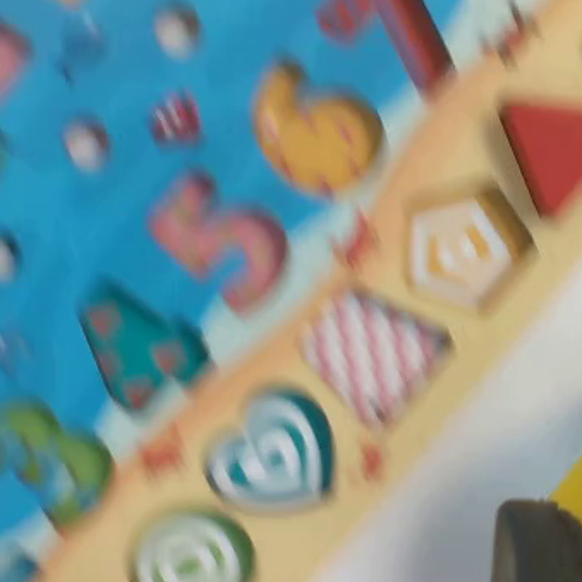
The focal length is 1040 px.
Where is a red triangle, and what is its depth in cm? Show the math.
Pixel: (560, 143)
Endpoints: (565, 201), (570, 107)
Size in the image = √((570 − 565)² + (201 − 107)²) = 94 px
True size ≈ 2.5 cm
Depth = focal length × true size ÷ size in the image = 1040 × 2.5 ÷ 94 = 27.7 cm
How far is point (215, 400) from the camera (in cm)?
29.2
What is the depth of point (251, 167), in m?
0.284
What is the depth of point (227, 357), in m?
0.289
